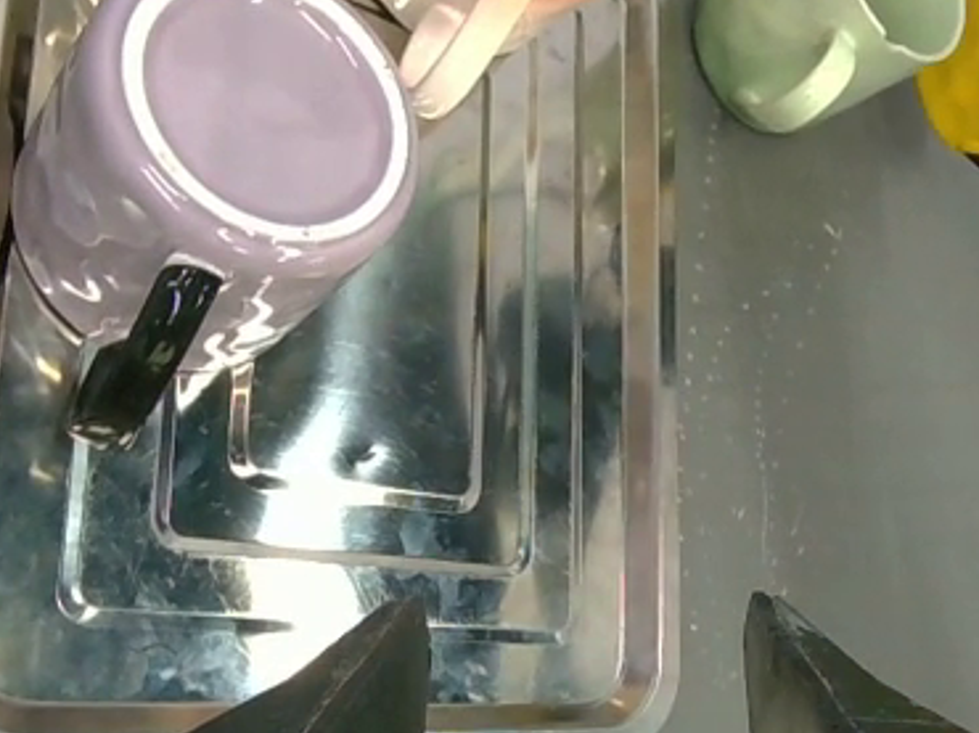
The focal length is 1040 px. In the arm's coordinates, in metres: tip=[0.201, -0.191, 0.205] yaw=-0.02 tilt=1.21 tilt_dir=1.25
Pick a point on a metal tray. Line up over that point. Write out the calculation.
Metal tray: at (453, 443)
Spot straight below the gripper: (186, 682)
Gap right in the image ≈ 0.084 m
Gap up in the image ≈ 0.085 m
Image right, in the arm's axes = (cos(yaw), sin(yaw)) = (cos(-0.02), sin(-0.02)) = (1.000, -0.020)
Image up, in the arm's axes = (-sin(yaw), cos(yaw)) = (0.020, 1.000)
Move = gap right × image right + gap up × image up = 0.084 × (1.000, -0.020) + 0.085 × (0.020, 1.000) = (0.086, 0.083) m
Goal = tip + move = (0.201, -0.191) + (0.086, 0.083) = (0.287, -0.108) m
Length of the move = √(0.086² + 0.083²) = 0.120 m
Lined up before moving (within 0.02 m)? 0.120 ≥ 0.02, so no
